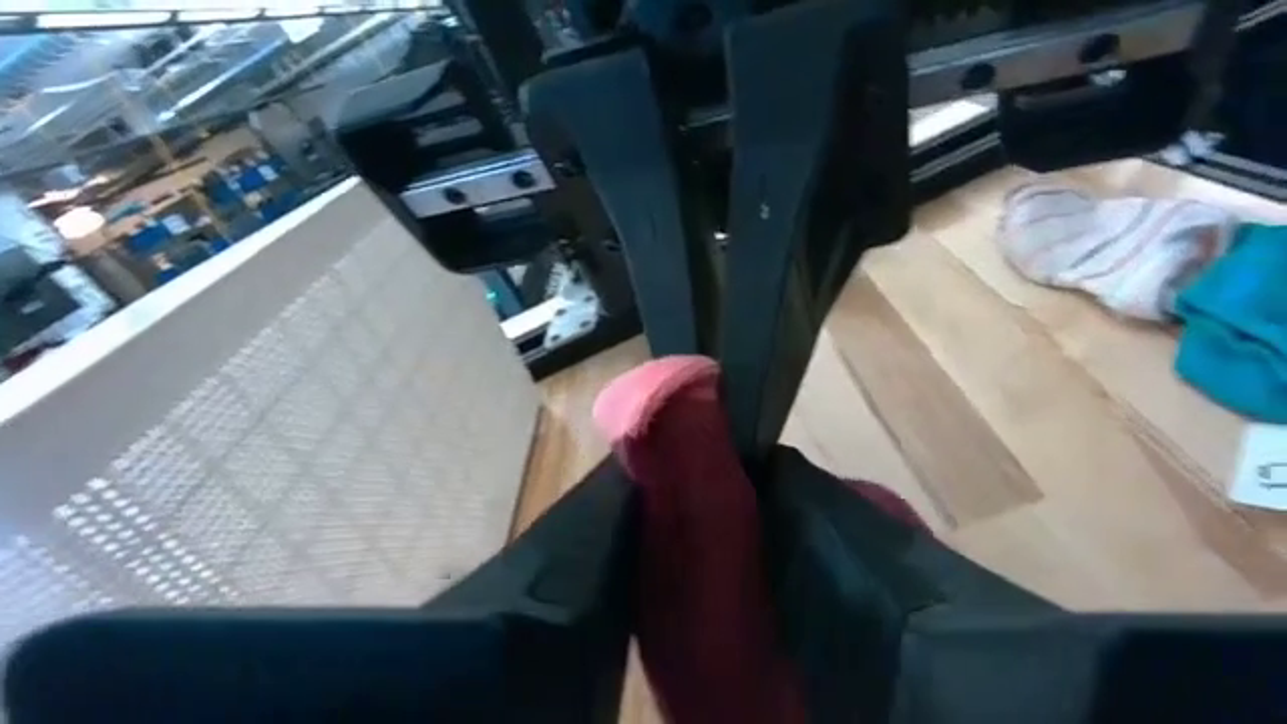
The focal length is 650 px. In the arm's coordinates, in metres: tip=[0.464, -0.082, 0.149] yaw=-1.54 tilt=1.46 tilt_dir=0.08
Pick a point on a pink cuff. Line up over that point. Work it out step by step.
Pink cuff: at (654, 393)
Spot straight below the gripper: below the image
Gap right in the image ≈ 0.002 m
Gap up in the image ≈ -0.009 m, after correcting for the viewing angle (in raw pixels, the point is above the landing spot)
Image right, in the arm's axes = (cos(yaw), sin(yaw)) = (cos(-1.54), sin(-1.54)) = (0.031, -1.000)
Image up, in the arm's axes = (-sin(yaw), cos(yaw)) = (1.000, 0.031)
Move = gap right × image right + gap up × image up = 0.002 × (0.031, -1.000) + (-0.009) × (1.000, 0.031) = (-0.009, -0.002) m
Goal = tip + move = (0.464, -0.082) + (-0.009, -0.002) = (0.455, -0.084) m
Length of the move = √((-0.009)² + (-0.002)²) = 0.009 m
Already lined up (within 0.02 m)? 0.009 < 0.02, so yes
